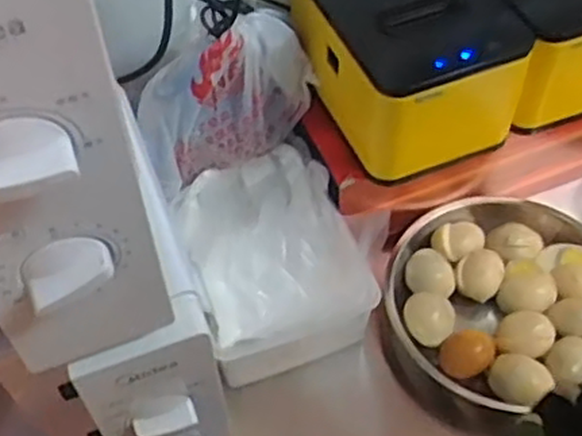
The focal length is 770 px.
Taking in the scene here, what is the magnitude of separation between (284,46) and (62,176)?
417mm

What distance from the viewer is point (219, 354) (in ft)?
2.00

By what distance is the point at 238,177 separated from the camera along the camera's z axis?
2.511 feet

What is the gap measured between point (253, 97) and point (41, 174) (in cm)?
41.4

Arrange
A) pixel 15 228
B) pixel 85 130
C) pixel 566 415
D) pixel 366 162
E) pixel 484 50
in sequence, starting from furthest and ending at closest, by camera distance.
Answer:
1. pixel 366 162
2. pixel 484 50
3. pixel 566 415
4. pixel 15 228
5. pixel 85 130

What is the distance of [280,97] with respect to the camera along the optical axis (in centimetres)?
68.6

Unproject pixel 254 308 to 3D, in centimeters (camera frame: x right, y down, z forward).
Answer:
(-3.2, 7.7, 66.7)

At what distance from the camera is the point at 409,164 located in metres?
0.64

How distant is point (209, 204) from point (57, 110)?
47.0cm

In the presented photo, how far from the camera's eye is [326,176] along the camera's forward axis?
27.36 inches

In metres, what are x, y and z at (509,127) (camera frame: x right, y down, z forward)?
(0.188, -0.078, 0.670)

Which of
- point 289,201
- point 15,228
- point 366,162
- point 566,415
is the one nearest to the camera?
point 15,228

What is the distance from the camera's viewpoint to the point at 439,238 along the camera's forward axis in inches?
28.92

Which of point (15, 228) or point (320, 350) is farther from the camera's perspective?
point (320, 350)

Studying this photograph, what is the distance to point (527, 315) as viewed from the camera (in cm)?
69.3

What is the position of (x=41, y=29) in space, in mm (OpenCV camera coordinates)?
(-77, -59, 235)

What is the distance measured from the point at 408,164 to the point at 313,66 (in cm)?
13.1

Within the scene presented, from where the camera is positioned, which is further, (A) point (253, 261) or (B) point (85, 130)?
(A) point (253, 261)

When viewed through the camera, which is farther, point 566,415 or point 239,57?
point 239,57

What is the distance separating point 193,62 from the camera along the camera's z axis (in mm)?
595

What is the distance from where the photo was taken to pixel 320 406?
2.435 feet

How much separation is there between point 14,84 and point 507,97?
46.3cm

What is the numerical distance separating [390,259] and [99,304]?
1.379 ft
